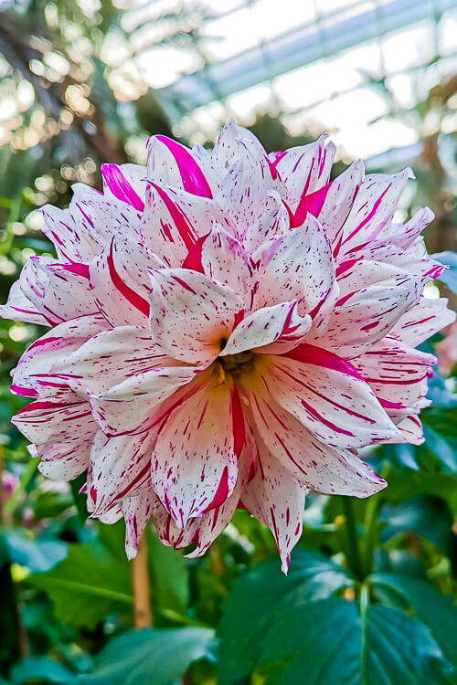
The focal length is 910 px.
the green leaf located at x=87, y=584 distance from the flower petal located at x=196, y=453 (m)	0.340
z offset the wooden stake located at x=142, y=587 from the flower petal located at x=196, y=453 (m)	0.239
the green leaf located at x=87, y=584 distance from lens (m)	0.680
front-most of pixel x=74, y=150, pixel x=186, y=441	pixel x=186, y=441
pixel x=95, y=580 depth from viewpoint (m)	0.684
